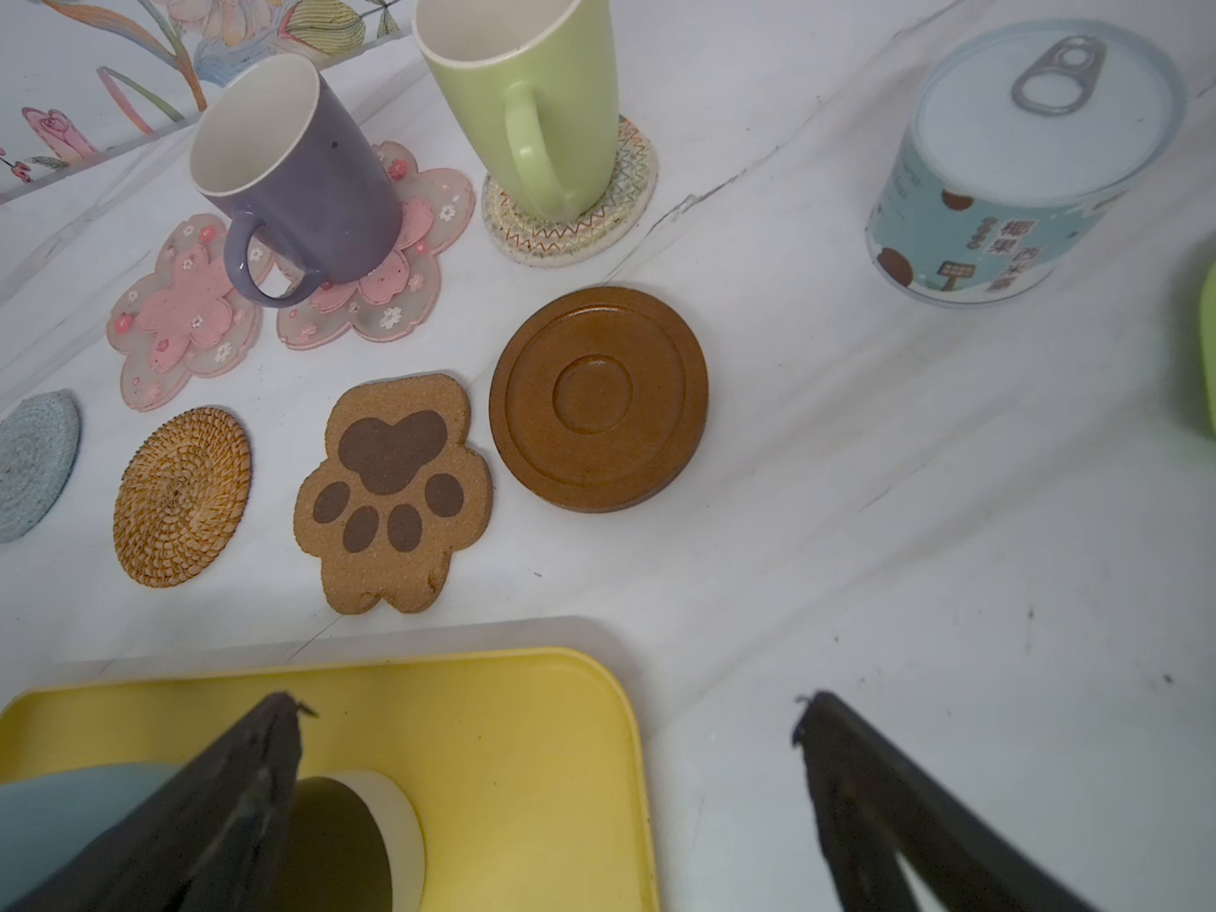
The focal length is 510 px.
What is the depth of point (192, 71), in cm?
46.4
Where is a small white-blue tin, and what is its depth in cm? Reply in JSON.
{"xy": [1025, 166], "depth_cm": 17.3}
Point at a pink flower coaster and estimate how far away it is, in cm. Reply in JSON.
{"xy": [387, 301], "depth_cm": 32.0}
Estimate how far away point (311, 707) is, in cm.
25.4
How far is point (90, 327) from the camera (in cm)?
41.2
